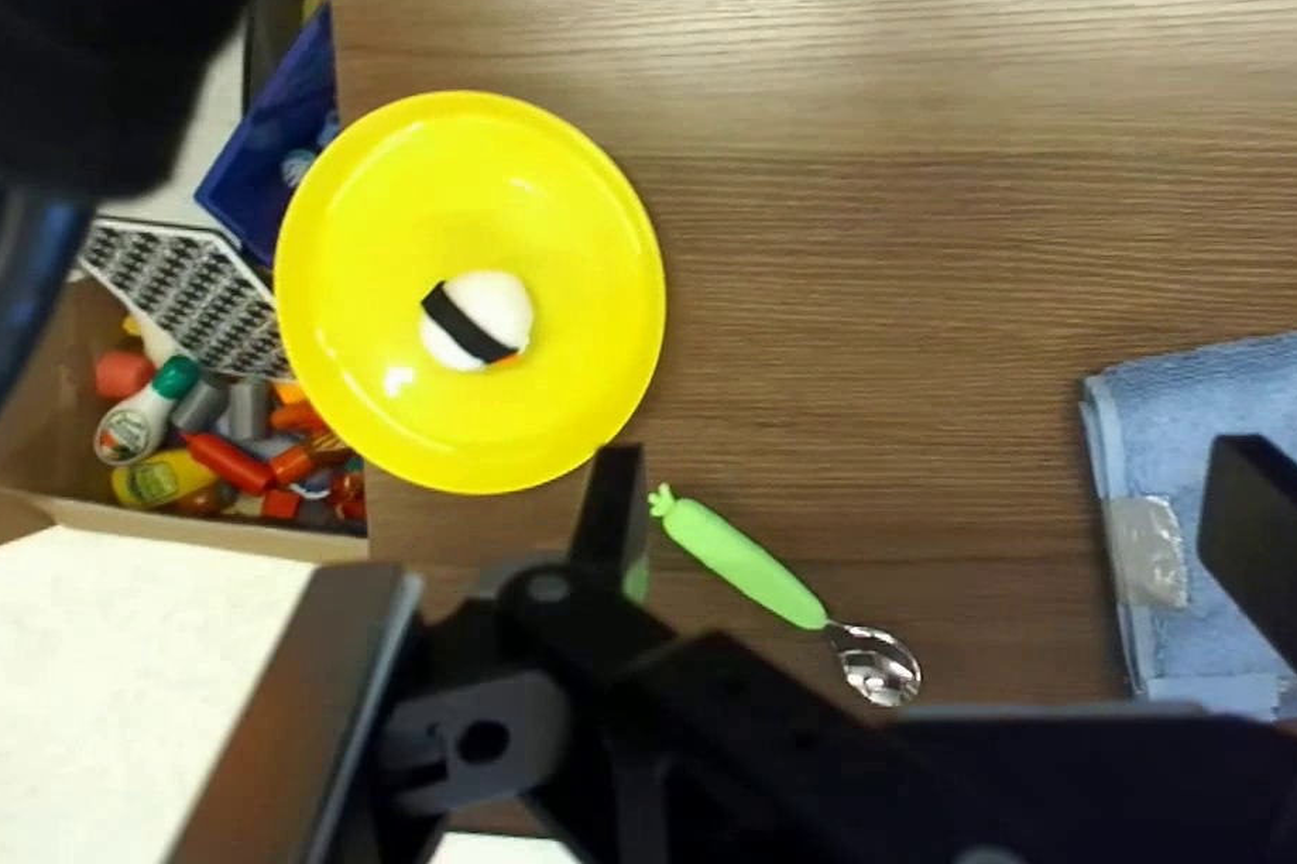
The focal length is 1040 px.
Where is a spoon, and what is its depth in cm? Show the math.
Position in the image: (879, 664)
Edge pixels: (661, 487), (913, 695)
Size in the image = sqrt((913 - 661)^2 + (695 - 487)^2) = 327 px
Real size ≈ 15.5 cm
Distance from the camera = focal length * real size / size in the image = 1040 * 15.5 / 327 = 49.3 cm
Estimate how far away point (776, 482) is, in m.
0.485
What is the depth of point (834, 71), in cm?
45.4
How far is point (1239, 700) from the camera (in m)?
0.451
